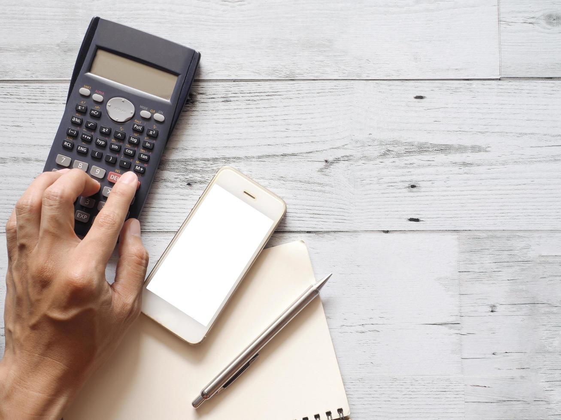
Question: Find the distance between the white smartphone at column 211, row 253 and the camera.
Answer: approx. 465mm

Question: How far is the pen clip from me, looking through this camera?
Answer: approx. 464mm

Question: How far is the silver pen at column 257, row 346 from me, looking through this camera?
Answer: approx. 462mm

